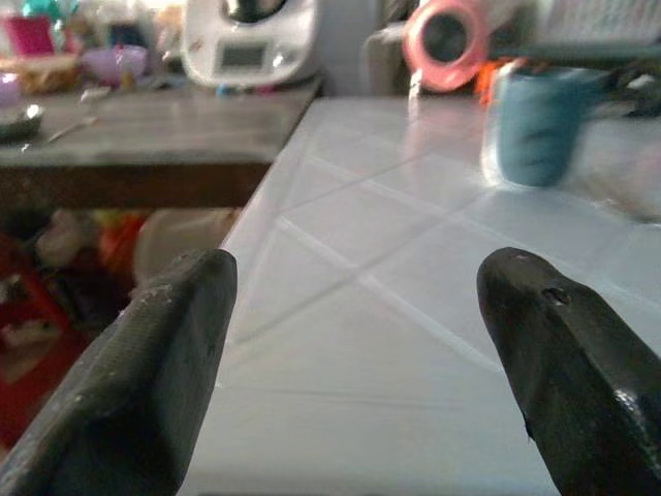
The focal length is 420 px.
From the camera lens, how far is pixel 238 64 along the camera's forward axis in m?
0.84

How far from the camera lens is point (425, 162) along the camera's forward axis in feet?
1.47

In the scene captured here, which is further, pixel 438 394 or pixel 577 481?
pixel 438 394

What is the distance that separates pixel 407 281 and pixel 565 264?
0.343ft

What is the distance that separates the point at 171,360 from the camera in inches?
2.49

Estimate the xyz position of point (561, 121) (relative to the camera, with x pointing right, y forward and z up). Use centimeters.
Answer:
(18.3, 33.2, 10.0)

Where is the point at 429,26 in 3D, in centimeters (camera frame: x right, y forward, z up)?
(16.2, 70.4, 37.4)

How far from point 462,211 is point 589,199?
0.359 feet

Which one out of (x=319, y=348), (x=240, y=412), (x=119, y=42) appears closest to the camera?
(x=240, y=412)

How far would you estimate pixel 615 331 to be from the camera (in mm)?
65

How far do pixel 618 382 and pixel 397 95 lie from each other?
2.994ft

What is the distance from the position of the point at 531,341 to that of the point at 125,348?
0.07 m

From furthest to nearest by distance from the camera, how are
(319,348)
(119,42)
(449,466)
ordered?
(119,42)
(319,348)
(449,466)

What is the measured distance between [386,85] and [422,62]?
160 mm

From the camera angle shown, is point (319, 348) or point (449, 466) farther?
point (319, 348)

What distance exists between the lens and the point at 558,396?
0.226ft

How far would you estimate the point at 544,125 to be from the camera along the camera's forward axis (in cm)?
33.4

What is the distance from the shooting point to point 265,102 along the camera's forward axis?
30.35 inches

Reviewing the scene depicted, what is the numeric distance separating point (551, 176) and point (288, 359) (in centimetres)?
29.2

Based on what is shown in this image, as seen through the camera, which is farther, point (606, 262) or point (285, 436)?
point (606, 262)

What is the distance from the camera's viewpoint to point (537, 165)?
35.5 cm

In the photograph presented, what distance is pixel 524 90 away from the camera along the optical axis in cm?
32.8

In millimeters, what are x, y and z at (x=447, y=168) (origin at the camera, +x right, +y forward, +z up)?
(118, 430, 80)
